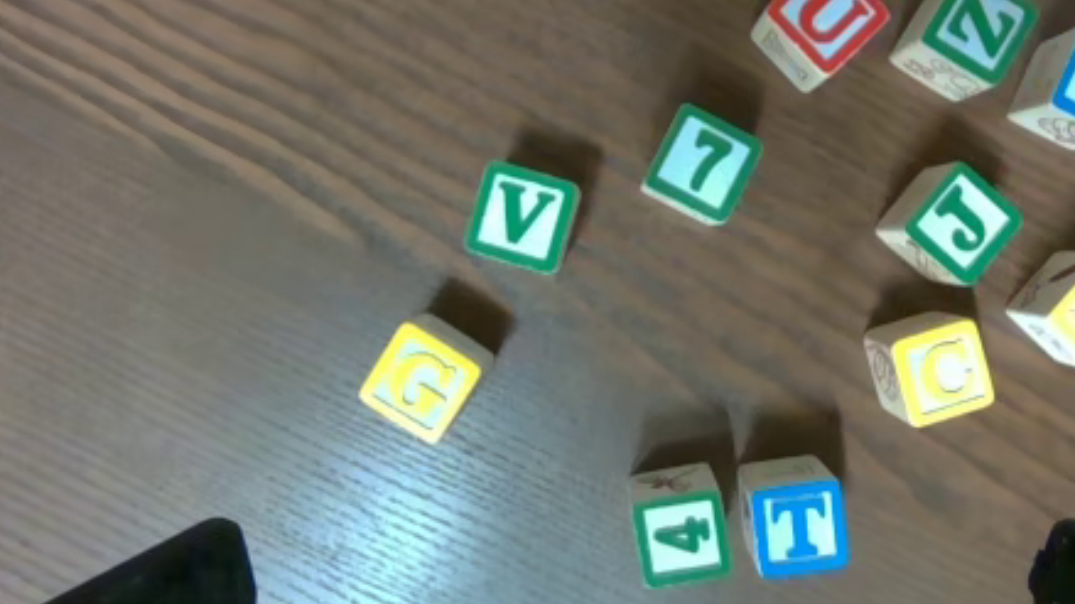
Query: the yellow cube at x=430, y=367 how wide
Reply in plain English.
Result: About 3.0cm, judging by the image.
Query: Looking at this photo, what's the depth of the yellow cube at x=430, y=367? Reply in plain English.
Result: It's roughly 25.6cm from the lens.
